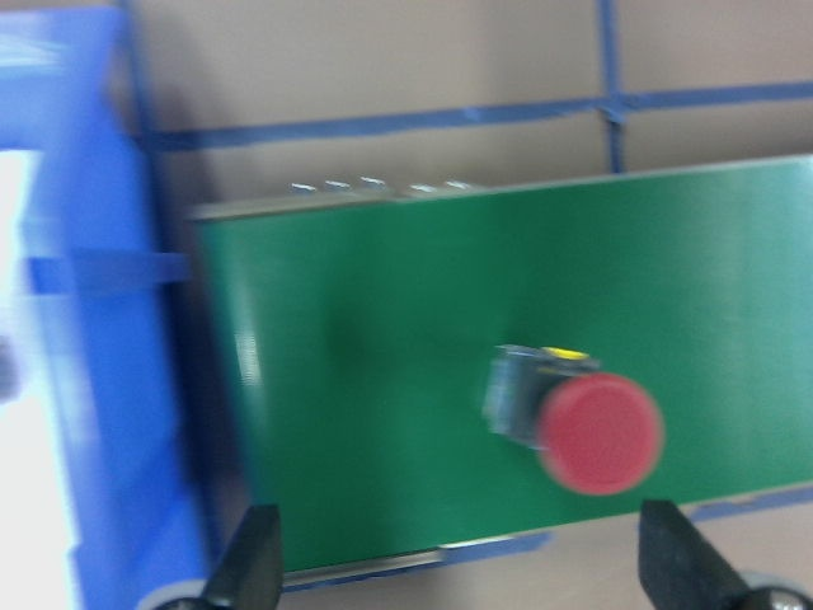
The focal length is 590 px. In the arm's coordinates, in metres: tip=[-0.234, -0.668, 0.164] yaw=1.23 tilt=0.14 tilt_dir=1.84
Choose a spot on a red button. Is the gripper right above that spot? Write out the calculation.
Red button: pixel (600, 432)
Spot straight below the gripper: (417, 436)
Gap right in the picture ≈ 0.062 m
Gap up in the picture ≈ 0.009 m
Picture right, in the arm's axes = (cos(yaw), sin(yaw)) = (cos(1.23), sin(1.23)) = (0.334, 0.942)
Picture up, in the arm's axes = (-sin(yaw), cos(yaw)) = (-0.942, 0.334)
Move = gap right × picture right + gap up × picture up = 0.062 × (0.334, 0.942) + 0.009 × (-0.942, 0.334) = (0.012, 0.061) m
New position = tip + move = (-0.234, -0.668) + (0.012, 0.061) = (-0.222, -0.607) m
Distance to move = √(0.012² + 0.061²) = 0.062 m
Lined up (within 0.02 m)? 0.062 ≥ 0.02, so no
